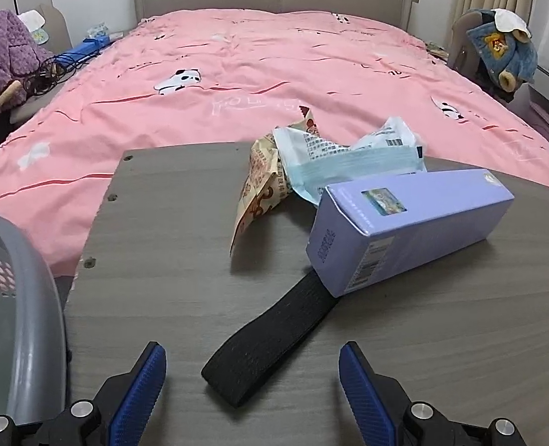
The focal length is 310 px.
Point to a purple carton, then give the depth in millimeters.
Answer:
[411,226], 122 millimeters

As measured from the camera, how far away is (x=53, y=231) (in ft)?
0.964

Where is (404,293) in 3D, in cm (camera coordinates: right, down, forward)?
(7.2, 3.6, 15.7)

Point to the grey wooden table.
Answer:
[201,246]

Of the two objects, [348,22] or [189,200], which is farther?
[348,22]

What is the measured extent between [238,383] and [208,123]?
393mm

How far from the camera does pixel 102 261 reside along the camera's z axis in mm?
157

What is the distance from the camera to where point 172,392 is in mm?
112

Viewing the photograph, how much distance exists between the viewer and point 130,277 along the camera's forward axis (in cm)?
15.1

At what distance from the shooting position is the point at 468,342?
0.448 ft

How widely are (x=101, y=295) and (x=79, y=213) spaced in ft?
0.711

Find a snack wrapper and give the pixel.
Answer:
(258,189)

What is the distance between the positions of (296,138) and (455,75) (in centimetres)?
126.2

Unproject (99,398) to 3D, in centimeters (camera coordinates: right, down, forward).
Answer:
(-5.2, 5.0, 6.9)

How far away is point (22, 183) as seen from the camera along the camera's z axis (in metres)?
0.329

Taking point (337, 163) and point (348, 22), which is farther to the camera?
point (348, 22)

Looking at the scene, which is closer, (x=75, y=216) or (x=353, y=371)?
(x=353, y=371)

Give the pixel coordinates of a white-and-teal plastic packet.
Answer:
[351, 159]

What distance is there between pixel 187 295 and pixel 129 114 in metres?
0.408

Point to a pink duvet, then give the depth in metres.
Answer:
[251, 67], 0.604 metres

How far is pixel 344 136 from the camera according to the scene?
0.422 meters

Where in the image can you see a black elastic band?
[271,346]

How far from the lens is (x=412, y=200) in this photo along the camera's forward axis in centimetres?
13.2
